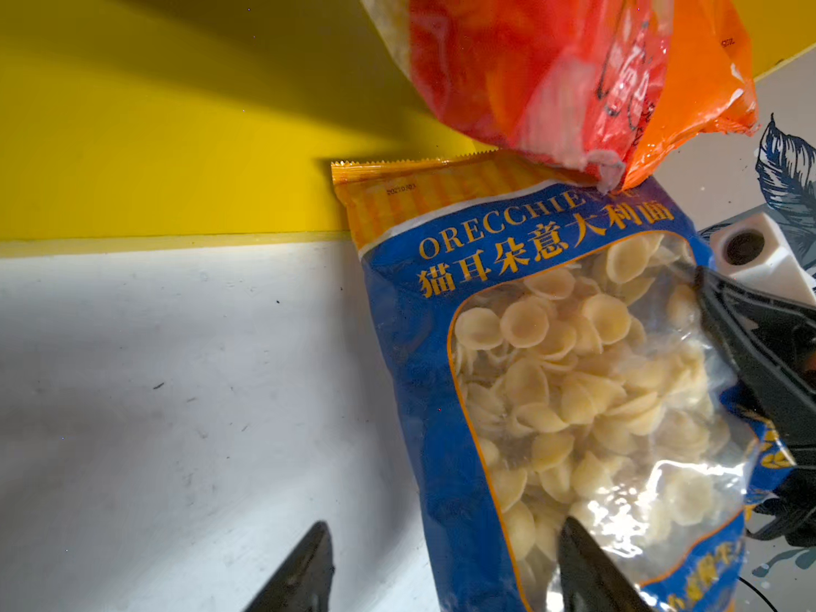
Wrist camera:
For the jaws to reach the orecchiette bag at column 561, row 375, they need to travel 1.9 inches to the right, 0.2 inches up and 2.4 inches forward.
